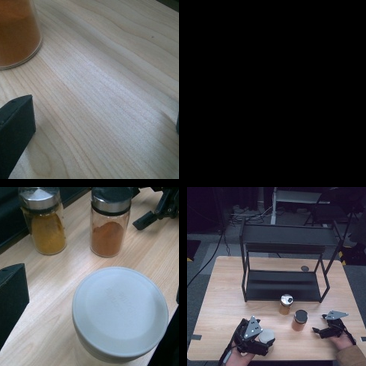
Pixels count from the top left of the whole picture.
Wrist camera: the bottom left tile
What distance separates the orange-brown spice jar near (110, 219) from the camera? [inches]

8.2 inches

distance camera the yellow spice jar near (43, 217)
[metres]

0.209 metres

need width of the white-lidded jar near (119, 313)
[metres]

0.049 metres

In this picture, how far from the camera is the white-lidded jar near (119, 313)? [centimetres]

8.6 centimetres

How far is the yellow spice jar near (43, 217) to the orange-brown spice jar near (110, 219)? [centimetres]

8.1 centimetres

